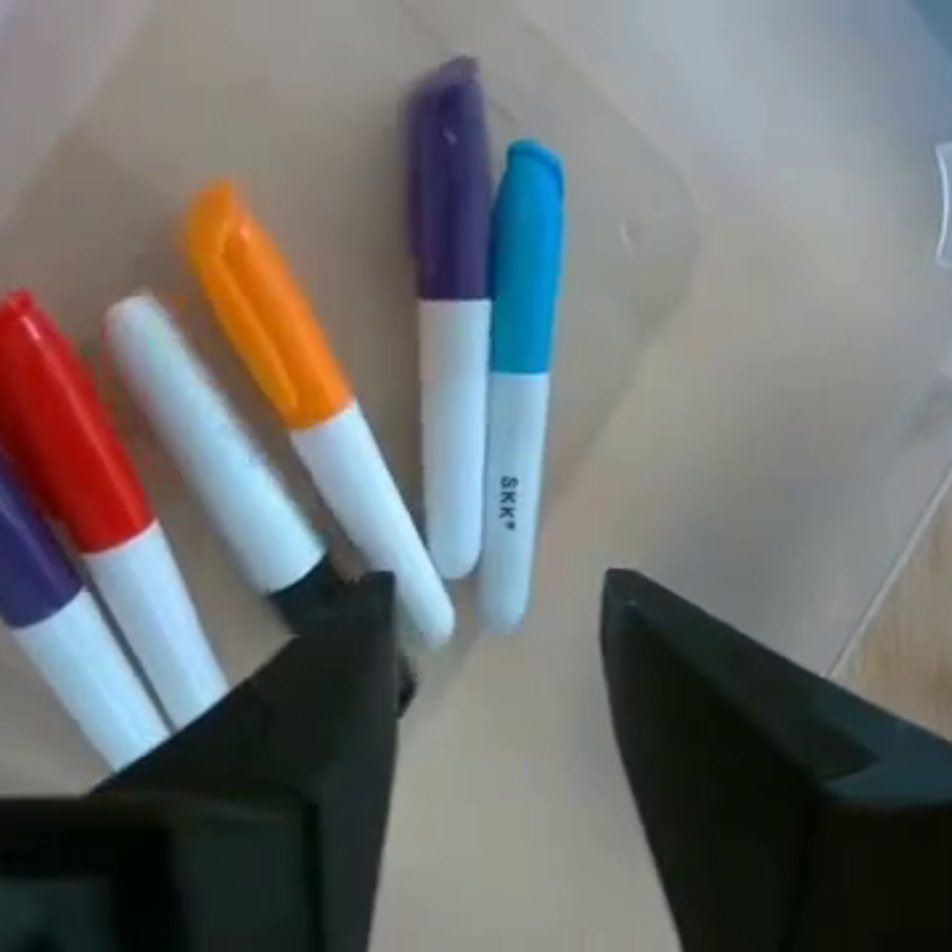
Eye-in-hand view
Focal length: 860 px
Q: To avoid crossing, the arm entering from the image's right edge should take which object, the orange-capped marker at (265, 318) or the blue marker at (530, 189)?
A: the blue marker
Q: With the photo rotated by two full turns, is the blue marker at (530, 189) to the right or left of the orange-capped marker at (265, 318)?
A: right
